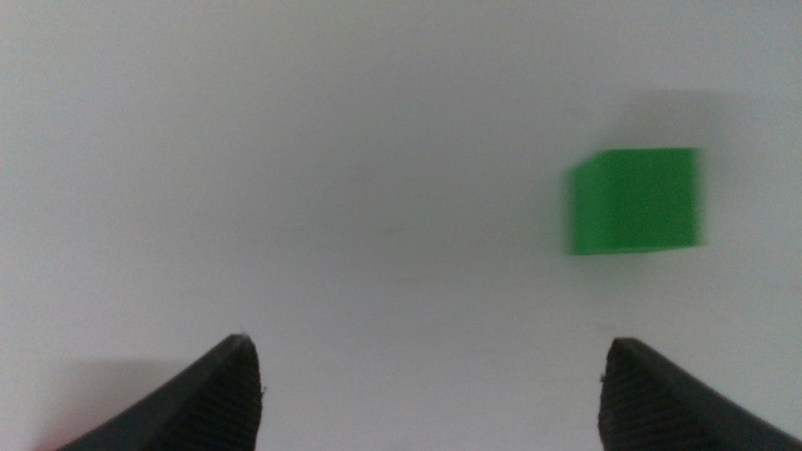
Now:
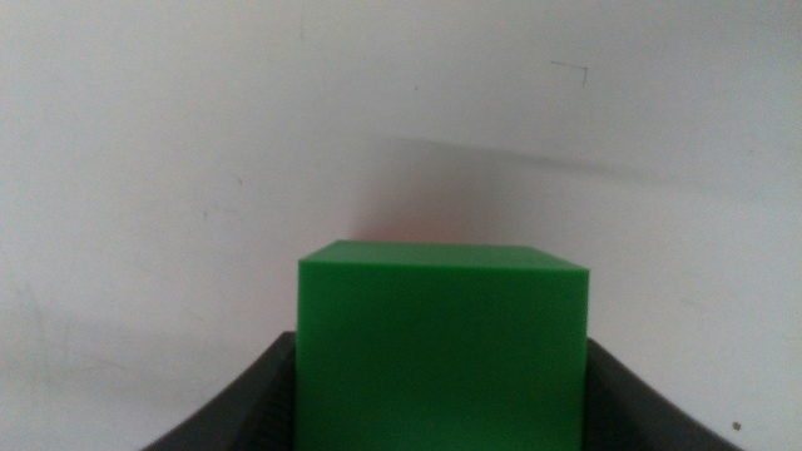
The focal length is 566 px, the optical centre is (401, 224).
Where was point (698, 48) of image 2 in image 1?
[272, 270]
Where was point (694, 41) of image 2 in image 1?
[269, 266]
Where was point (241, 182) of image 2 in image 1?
out of view
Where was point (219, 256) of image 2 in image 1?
out of view
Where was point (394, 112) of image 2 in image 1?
[47, 342]
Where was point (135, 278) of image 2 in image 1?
out of view
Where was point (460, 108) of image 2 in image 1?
[98, 334]
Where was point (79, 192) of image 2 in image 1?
out of view
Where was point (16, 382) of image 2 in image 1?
out of view
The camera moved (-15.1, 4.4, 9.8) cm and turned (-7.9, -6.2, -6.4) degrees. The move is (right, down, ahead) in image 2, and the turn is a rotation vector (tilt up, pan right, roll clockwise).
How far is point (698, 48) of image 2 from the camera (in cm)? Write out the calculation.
Same point in image 1: (272, 270)
Lens distortion: small
With the camera's turn undone = (272, 270) rotated by (7.9, 6.2, 6.4) degrees = (335, 181)
Parallax in x = 335 - 698 = -363 px
Pixels from centre = 335 - 401 = -66 px
Depth = (focal length · move right - pixels from centre · move ahead) / parallax = (566 · (-15.1) - (-66) · 9.8) / (-363) = (-8546.6 - (-646.8)) / (-363) = -7899.8 / (-363) = 21.8 cm
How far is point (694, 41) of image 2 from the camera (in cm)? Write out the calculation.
Same point in image 1: (269, 266)
Lens distortion: small
With the camera's turn undone = (269, 266) rotated by (7.9, 6.2, 6.4) degrees = (333, 177)
Parallax in x = 333 - 694 = -361 px
Pixels from centre = 333 - 401 = -68 px
Depth = (focal length · move right - pixels from centre · move ahead) / parallax = (566 · (-15.1) - (-68) · 9.8) / (-361) = (-8546.6 - (-666.4)) / (-361) = -7880.2 / (-361) = 21.8 cm
